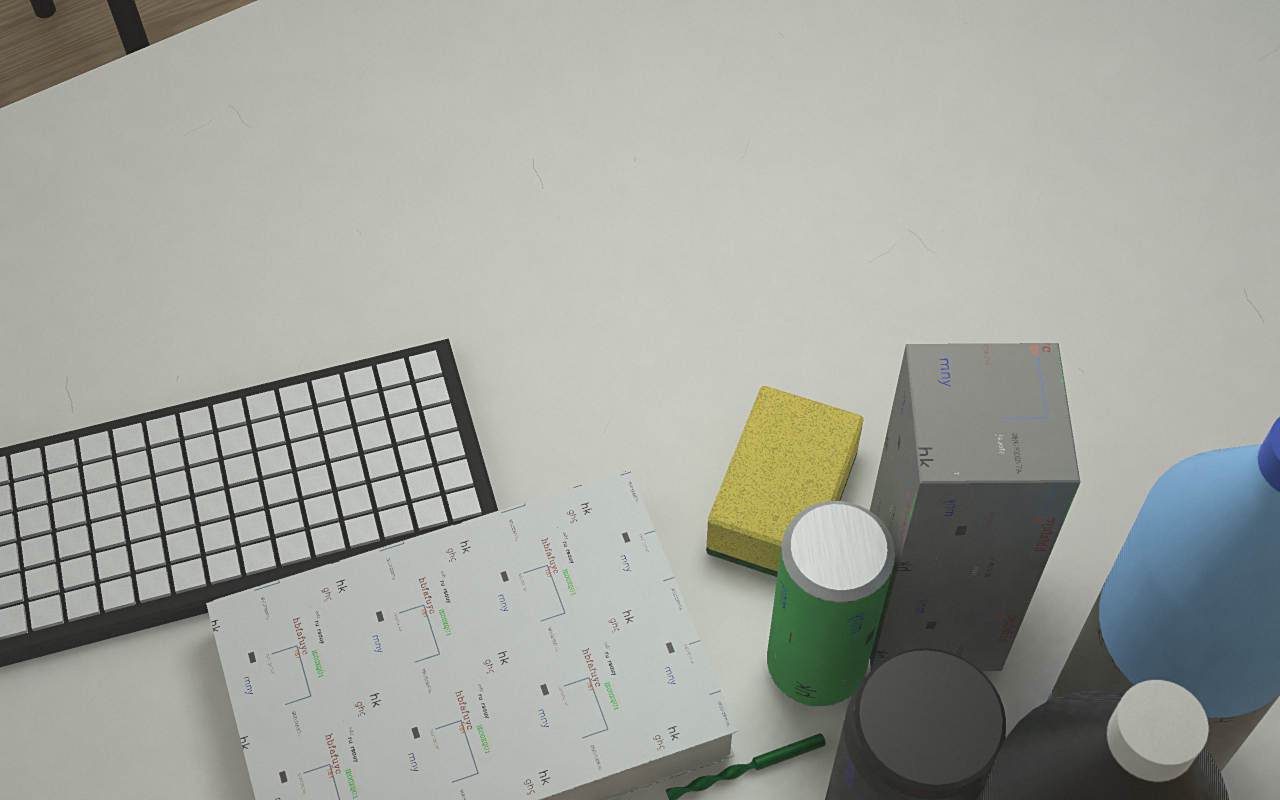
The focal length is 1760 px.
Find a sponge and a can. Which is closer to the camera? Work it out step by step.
Sponge: pixel (780, 475), depth: about 95.2 cm
Can: pixel (828, 601), depth: about 81.4 cm
Comparison: 81.4 < 95.2
Closer to the camera: can
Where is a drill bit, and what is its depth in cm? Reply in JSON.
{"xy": [755, 763], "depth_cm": 90.0}
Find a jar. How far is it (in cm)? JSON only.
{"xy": [919, 731], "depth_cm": 76.0}
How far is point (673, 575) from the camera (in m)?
0.93
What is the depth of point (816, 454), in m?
0.96
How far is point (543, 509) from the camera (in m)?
0.95
